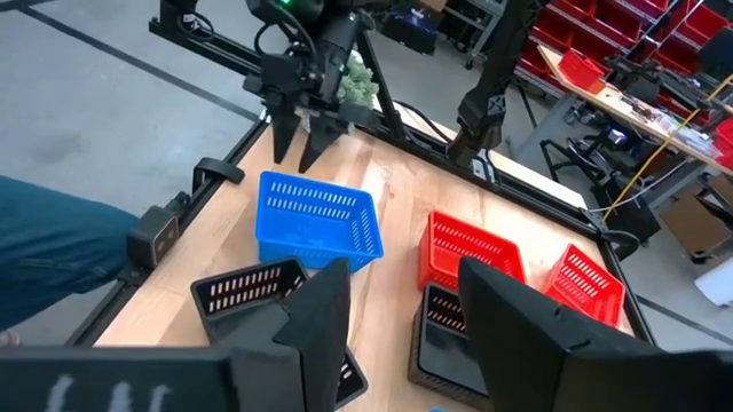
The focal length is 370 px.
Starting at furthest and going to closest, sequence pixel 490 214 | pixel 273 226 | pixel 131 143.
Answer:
pixel 131 143 > pixel 490 214 > pixel 273 226

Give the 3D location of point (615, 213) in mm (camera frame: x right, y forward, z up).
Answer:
(1922, 2915, -36)

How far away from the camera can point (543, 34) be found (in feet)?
13.050

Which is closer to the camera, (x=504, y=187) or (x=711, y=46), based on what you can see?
(x=504, y=187)

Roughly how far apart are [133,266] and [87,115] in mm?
1556

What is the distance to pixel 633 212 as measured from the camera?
2846 mm

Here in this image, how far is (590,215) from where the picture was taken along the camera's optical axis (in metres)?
0.833

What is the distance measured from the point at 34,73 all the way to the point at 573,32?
176.33 inches

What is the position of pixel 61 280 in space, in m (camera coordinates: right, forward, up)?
(-0.571, 0.680, -0.133)

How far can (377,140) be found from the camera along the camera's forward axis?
73.5cm

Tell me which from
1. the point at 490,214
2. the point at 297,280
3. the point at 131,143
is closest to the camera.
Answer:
the point at 297,280

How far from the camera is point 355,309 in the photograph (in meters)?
0.450

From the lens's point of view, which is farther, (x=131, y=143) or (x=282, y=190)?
(x=131, y=143)

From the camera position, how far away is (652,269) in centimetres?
271.2

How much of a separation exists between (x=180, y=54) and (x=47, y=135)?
3.115 feet

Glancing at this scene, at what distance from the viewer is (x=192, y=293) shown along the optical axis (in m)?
0.329

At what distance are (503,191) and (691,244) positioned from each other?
3520 millimetres

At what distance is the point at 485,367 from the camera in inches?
3.45

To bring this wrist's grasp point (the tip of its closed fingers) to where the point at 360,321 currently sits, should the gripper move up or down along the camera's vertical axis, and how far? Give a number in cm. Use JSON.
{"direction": "down", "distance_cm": 11.4}

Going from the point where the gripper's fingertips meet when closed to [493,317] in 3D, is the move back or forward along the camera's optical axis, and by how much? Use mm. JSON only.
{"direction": "back", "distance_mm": 26}

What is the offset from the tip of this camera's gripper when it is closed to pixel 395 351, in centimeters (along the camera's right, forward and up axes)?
(1.8, 32.3, -14.7)

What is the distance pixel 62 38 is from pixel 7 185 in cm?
166.6

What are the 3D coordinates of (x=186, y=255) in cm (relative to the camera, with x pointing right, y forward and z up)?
(-20.4, 40.9, -5.2)

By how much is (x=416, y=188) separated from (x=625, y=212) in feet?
9.505

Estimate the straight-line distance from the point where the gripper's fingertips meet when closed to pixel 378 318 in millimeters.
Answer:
363

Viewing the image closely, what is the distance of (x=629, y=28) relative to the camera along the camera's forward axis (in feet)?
12.703

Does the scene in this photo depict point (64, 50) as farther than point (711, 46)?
No
